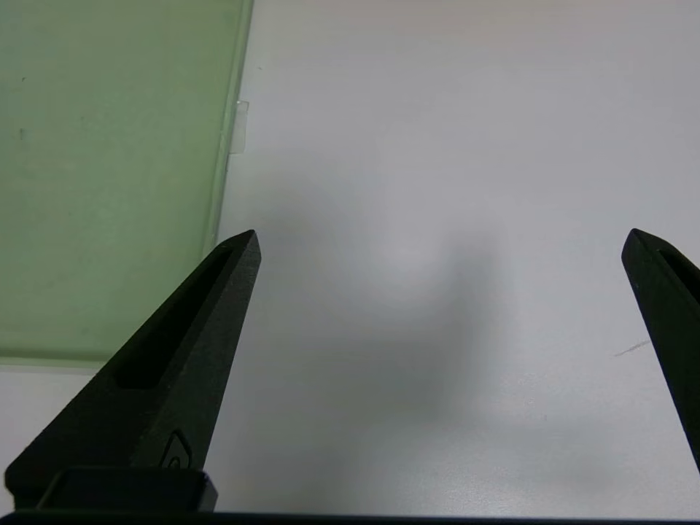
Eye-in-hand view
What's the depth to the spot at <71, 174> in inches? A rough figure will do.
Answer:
10
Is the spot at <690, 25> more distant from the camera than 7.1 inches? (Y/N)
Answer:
Y
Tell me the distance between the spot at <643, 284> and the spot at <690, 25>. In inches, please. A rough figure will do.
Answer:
10
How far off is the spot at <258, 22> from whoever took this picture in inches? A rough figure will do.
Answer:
11
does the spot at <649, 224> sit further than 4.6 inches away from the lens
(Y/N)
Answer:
Y
